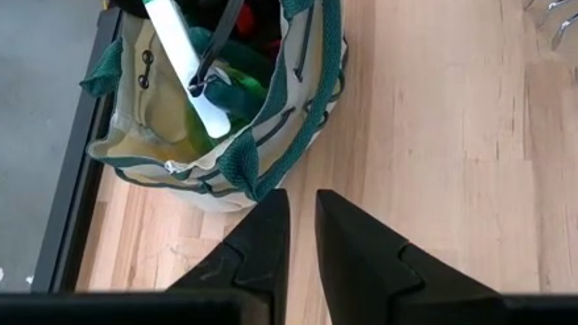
Give the depth of the green spray bottle located at <184, 48> relative to the camera. Roughly is fine.
=> 212 mm
camera distance: the point at <346, 320> less than the point at <121, 166>?
=> Yes
which is nearer, the point at <192, 142> or the point at <468, 213>
=> The point at <192, 142>
Between the point at <307, 242> and the point at <19, 44>, which is further from where the shot was taken?
=> The point at <19, 44>
how far apart the point at <307, 242> and the point at <468, 213>
Roughly is fine.
=> 119 mm
